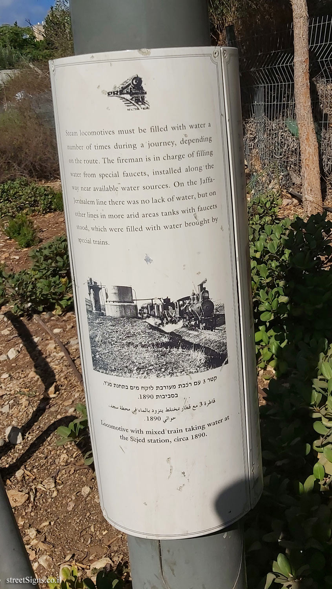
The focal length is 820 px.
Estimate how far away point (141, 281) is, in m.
0.95
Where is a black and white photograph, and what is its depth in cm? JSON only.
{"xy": [155, 331], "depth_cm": 95.9}
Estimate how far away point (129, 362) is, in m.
0.98
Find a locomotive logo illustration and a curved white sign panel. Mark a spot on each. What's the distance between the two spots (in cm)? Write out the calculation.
Locomotive logo illustration: pixel (131, 94), depth: about 90.0 cm
Curved white sign panel: pixel (163, 284), depth: about 94.9 cm
Gap in the image plane: about 21.1 cm
Depth gap = 94.9 - 90.0 = 4.9 cm
Straight-line distance = sqrt(gap in the image plane^2 + depth gap^2) = sqrt(21.1^2 + 4.9^2) = 21.7 cm
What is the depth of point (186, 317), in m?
0.96
